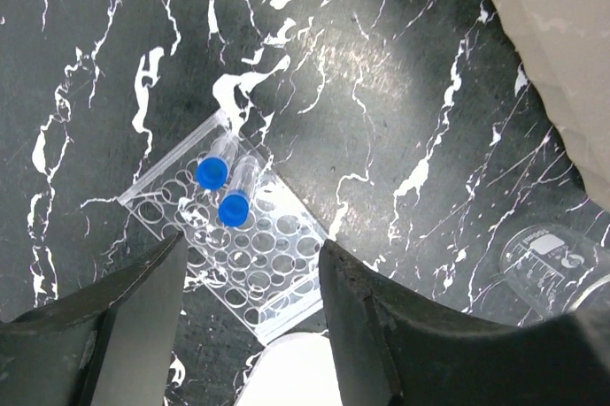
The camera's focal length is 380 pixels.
- To line up with the beige bin at pixel (x=568, y=20), should the gripper slide right or left?
1) left
2) right
- 2) right
- With the beige bin at pixel (x=568, y=20) as the fixed target, is the blue-capped vial at pixel (x=235, y=203) moved down or up in the image?
1) up
2) down
- 1) up
- Taking the blue-capped vial at pixel (x=235, y=203) as the fixed target, in which direction, right or left, must the beige bin at pixel (x=568, y=20) travel within the frame?
1) right
2) left
- 2) left
